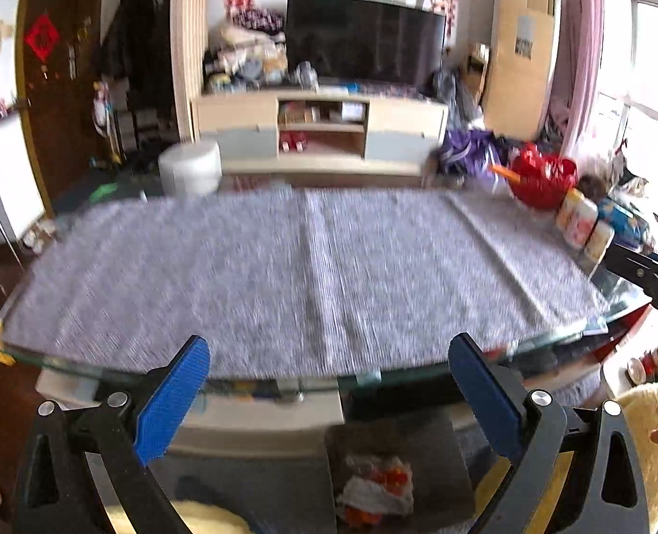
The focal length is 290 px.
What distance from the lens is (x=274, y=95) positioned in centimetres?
138.6

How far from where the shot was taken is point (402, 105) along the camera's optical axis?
1.440 metres

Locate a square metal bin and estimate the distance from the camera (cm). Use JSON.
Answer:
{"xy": [455, 447], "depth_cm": 34.2}

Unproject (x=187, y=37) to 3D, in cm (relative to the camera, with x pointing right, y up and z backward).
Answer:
(-76.6, 121.7, -108.2)

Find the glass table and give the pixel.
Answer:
(91, 371)

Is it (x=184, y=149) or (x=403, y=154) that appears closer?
(x=184, y=149)

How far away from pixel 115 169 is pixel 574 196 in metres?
2.500

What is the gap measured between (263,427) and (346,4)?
2.148m

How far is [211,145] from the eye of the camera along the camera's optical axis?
132.3 centimetres

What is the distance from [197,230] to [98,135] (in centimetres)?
213.3

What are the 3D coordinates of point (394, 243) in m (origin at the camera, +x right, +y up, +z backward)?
(0.102, 0.036, -0.452)

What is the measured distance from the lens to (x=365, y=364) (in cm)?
28.6

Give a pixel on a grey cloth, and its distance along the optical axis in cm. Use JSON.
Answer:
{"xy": [307, 271], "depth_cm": 39.1}

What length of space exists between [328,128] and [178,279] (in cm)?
147.8

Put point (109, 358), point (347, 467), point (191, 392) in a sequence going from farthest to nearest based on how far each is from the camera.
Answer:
point (347, 467), point (109, 358), point (191, 392)

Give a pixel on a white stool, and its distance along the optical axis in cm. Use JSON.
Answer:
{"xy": [189, 166], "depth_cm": 114.6}

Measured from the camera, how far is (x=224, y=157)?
5.080ft

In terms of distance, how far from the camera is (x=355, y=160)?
1.650 m

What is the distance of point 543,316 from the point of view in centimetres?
32.9

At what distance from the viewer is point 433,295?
0.367 metres

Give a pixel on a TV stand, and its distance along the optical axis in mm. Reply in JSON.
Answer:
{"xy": [321, 138], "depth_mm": 1772}

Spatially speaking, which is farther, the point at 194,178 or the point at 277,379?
the point at 194,178
